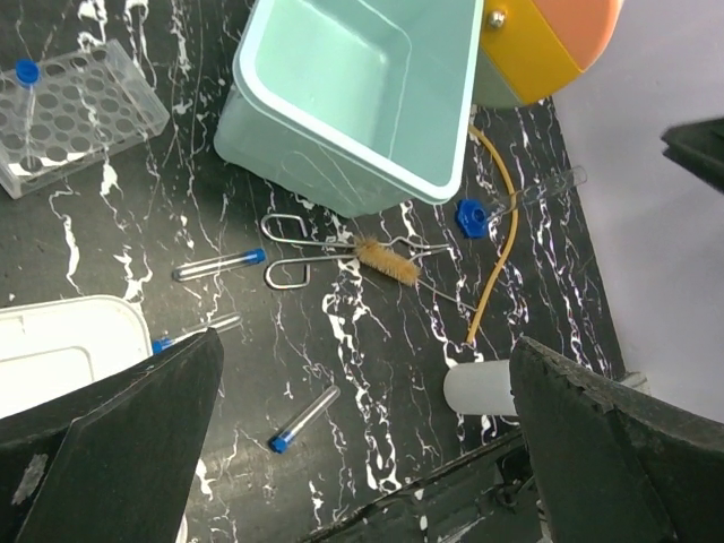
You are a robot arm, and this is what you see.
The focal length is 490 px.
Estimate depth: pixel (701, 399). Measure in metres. 0.742
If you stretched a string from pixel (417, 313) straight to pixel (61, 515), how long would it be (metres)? 0.513
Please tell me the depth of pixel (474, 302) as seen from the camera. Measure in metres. 0.630
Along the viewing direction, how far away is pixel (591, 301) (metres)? 0.783
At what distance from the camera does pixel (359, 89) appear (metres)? 0.589
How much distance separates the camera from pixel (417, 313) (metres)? 0.573
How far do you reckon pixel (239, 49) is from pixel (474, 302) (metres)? 0.417
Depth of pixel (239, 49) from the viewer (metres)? 0.345
